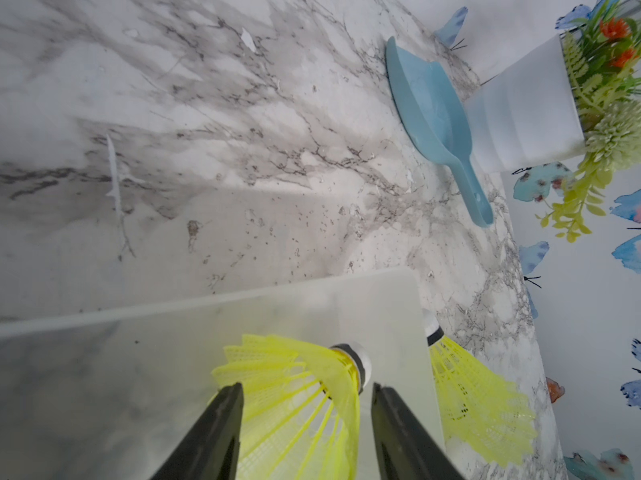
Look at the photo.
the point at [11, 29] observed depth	89 millimetres
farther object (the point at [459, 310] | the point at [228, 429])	the point at [459, 310]
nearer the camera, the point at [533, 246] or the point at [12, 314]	the point at [12, 314]
